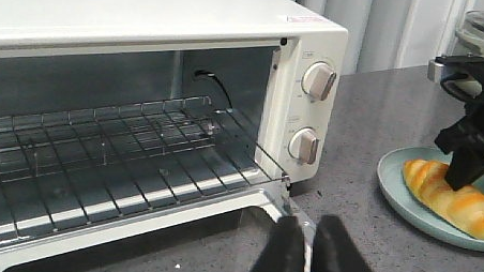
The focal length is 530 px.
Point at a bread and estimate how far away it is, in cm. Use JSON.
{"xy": [466, 208], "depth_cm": 59.1}
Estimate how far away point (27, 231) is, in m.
0.410
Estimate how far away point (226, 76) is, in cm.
58.8
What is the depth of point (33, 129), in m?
0.545
